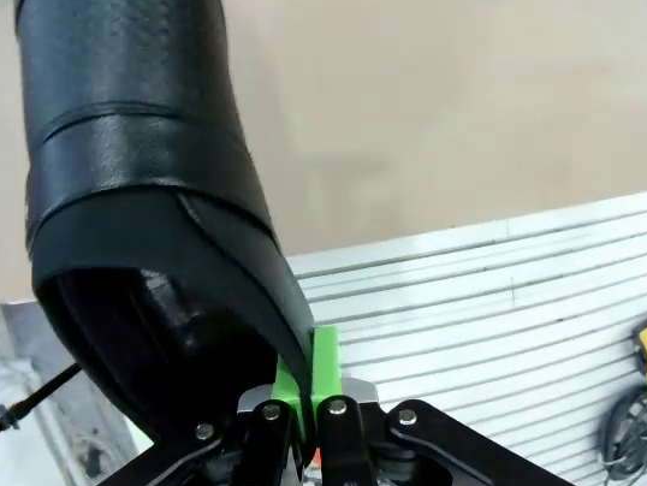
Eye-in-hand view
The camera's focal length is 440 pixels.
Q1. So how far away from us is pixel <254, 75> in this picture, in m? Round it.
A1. Roughly 0.34 metres.

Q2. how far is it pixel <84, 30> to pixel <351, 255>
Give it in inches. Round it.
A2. Somewhere around 17 inches.

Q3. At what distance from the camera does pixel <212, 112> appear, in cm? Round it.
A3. Close to 12 centimetres.

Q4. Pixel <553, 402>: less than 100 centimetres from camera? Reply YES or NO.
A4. YES

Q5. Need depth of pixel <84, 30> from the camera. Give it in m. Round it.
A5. It's about 0.10 metres away.

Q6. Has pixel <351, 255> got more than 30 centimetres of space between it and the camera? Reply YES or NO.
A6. YES

